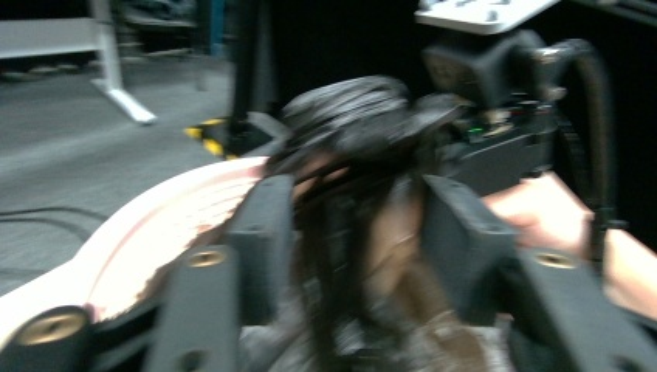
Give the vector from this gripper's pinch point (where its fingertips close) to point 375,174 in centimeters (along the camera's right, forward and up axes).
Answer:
(1.0, 2.8, 1.2)

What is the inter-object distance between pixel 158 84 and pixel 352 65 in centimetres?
140.3

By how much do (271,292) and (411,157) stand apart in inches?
3.36

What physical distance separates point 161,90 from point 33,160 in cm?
85.7

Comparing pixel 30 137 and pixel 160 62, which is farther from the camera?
pixel 160 62

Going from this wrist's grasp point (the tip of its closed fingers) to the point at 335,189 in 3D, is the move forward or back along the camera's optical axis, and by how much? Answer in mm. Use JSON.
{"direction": "forward", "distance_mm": 31}

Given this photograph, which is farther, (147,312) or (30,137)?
(30,137)

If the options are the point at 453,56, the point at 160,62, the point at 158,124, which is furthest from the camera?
the point at 160,62

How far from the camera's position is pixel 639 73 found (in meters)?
0.708

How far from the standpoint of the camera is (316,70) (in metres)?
1.529

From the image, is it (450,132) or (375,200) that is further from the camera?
(450,132)

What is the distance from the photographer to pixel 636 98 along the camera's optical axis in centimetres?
73.0

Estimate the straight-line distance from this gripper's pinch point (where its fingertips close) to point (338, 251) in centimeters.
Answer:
4.1

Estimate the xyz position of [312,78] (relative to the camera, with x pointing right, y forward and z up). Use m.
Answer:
(-0.076, 1.575, 0.506)

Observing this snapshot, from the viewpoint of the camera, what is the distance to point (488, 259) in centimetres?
7.4

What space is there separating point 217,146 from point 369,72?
0.856 meters

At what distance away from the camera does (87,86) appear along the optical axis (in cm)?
191.6

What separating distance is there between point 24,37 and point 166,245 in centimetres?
194.8

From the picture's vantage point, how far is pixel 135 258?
21.9cm

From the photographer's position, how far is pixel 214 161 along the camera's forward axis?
1677 mm

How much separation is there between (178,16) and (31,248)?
1.565m

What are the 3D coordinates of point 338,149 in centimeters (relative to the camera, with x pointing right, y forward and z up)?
(0.4, 13.6, 1.5)

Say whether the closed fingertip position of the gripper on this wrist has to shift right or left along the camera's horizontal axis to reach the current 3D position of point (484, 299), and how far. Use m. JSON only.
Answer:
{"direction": "right", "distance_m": 0.026}

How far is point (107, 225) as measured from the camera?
0.206 metres

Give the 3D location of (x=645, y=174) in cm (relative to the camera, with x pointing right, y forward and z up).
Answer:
(73.5, 77.5, 2.8)

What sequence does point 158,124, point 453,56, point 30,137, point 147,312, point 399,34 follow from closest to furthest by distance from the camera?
point 147,312, point 453,56, point 399,34, point 30,137, point 158,124

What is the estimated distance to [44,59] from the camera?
73.13 inches
